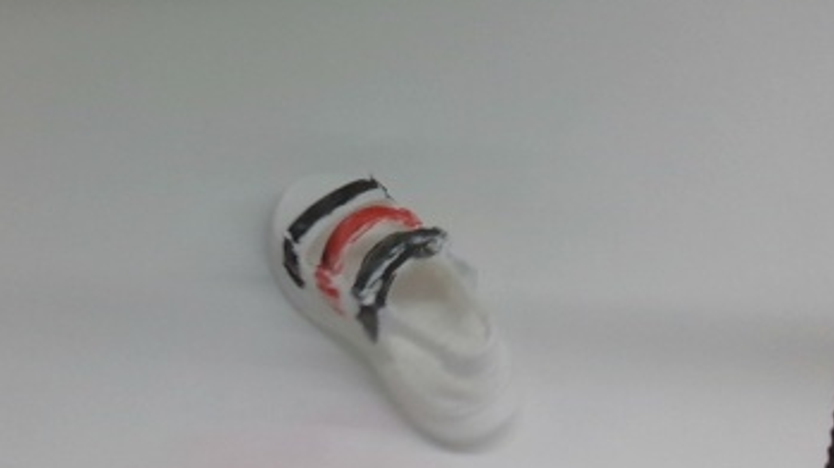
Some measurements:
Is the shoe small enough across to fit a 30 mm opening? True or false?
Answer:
false
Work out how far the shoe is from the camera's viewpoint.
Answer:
410 mm
